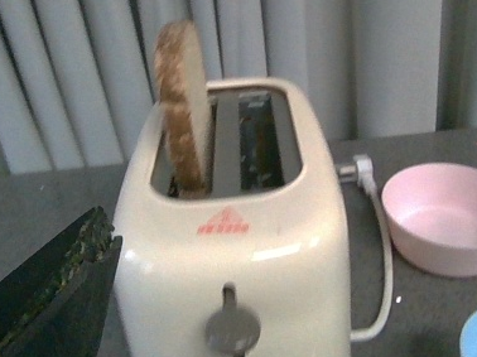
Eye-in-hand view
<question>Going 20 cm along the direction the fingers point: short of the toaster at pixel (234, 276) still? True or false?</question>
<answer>false</answer>
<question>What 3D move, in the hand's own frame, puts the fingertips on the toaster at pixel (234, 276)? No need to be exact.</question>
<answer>left: 1 in; down: 4 in; forward: 3 in</answer>
